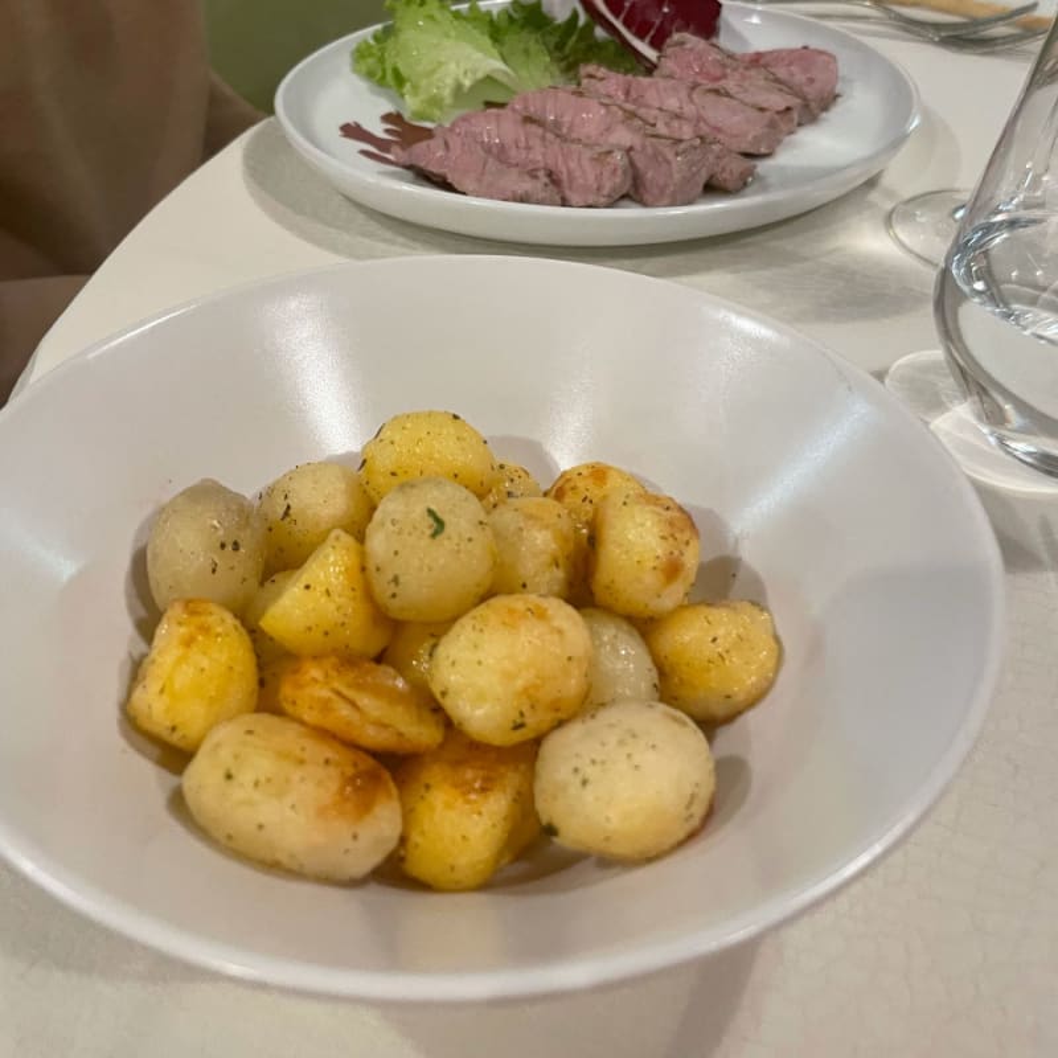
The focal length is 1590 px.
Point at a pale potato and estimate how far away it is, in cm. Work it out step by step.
Pixel: (292, 798)
Opposite edges: (192, 761), (398, 837)
Apparent span = sqrt((398 - 192)^2 + (837 - 761)^2) = 220 px
True span: about 4.6 cm
Depth = focal length * true span / apparent span = 1590 * 4.6 / 220 = 33.2 cm
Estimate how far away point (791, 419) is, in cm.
40.6
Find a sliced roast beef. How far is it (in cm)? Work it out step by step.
Pixel: (692, 107)
Opposite edges: (581, 70), (782, 136)
Apparent span = sqrt((782 - 581)^2 + (136 - 70)^2) = 212 px
True span: about 8.2 cm
Depth = focal length * true span / apparent span = 1590 * 8.2 / 212 = 61.5 cm
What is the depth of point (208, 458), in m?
0.413
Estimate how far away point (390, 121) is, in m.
0.630
